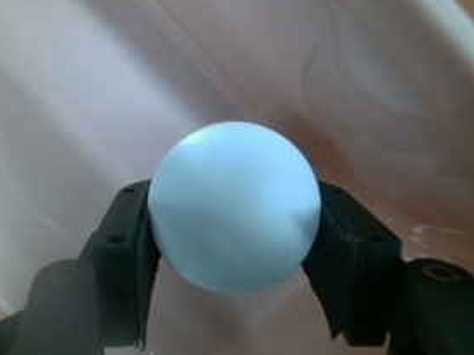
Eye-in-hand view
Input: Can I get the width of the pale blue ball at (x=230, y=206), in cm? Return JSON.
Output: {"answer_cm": 3.8}
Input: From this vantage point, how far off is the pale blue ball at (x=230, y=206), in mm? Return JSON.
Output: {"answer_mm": 81}
